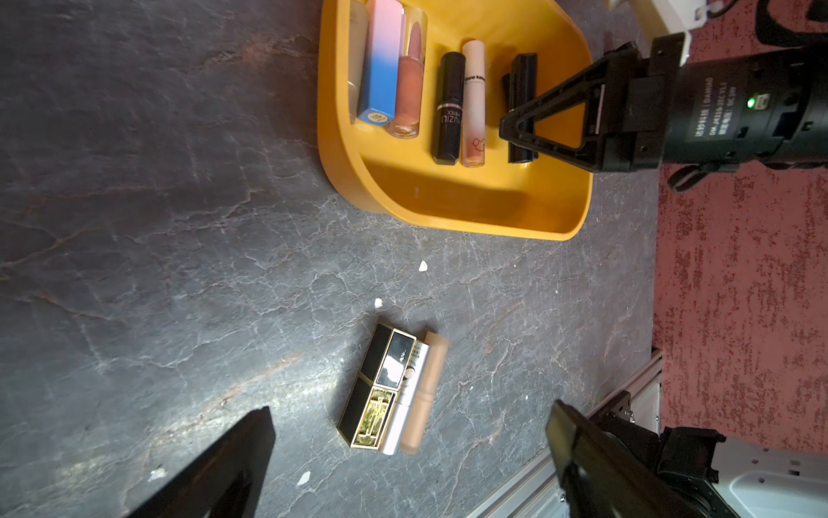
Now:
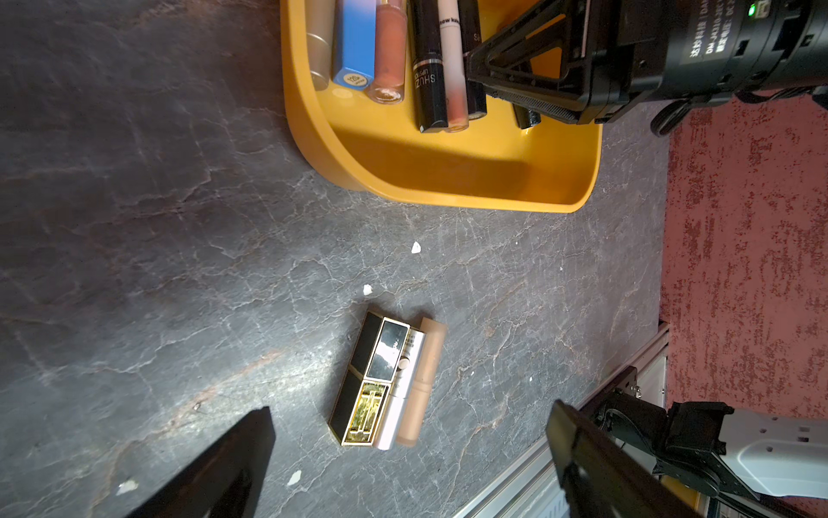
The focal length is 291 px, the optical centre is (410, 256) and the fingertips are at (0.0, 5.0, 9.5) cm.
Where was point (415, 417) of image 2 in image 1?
[418, 425]
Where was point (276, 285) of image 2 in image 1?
[299, 295]
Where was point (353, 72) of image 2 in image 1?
[376, 112]
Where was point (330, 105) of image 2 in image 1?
[357, 138]
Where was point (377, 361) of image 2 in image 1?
[385, 369]
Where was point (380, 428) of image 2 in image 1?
[386, 433]
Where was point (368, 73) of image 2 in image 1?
[389, 112]
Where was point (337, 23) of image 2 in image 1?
[365, 71]
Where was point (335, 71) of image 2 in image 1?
[361, 110]
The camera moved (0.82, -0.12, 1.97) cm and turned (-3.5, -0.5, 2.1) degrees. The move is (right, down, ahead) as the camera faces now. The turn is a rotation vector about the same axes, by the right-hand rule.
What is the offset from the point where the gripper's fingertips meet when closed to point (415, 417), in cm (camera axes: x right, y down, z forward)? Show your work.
Match in image 1: (418, 425)
Lens distortion: small
Corrected for the turn = (418, 425) rotated by (3.5, 0.5, -2.1) degrees = (426, 402)
Shift in y = 402 - 417 = -15 px
Pixels from centre = 402 - 256 = 146 px
Depth = (focal length · move down - pixels from centre · move ahead) / shift = (291 · (-0.12) - 146 · 1.97) / (-15) = (-34.92 - 287.62) / (-15) = -322.54 / (-15) = 21.5 cm
Right of the camera ≈ 0.3 cm
Down from the camera ≈ 11.1 cm
From the fingertips = (right, down, depth) - fingertips = (0.3, 11.1, 21.5) - (0.0, 5.0, 9.5) = (0.3, 6.1, 12.0) cm
Between the fingers? no
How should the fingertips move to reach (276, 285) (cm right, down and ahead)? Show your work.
Match in image 1: (299, 295)
Lens distortion: small
Corrected for the turn = (299, 295) rotated by (3.5, 0.5, -2.1) degrees = (304, 281)
Shift in x = 304 - 276 = 28 px
Pixels from centre = 304 - 410 = -106 px
Depth = (focal length · move right - pixels from centre · move ahead) / shift = (291 · 0.82 - (-106) · 1.97) / 28 = (238.62 - (-208.82)) / 28 = 447.44 / 28 = 16.0 cm
Right of the camera = (x - centre x) · depth / focal length = (276 - 410) · 16.0 / 291 = -7.4 cm
Down from the camera = (y - centre y) · depth / focal length = (285 - 256) · 16.0 / 291 = 1.6 cm
From the fingertips = (right, down, depth) - fingertips = (-7.4, 1.6, 16.0) - (0.0, 5.0, 9.5) = (-7.4, -3.4, 6.5) cm
Between the fingers? no
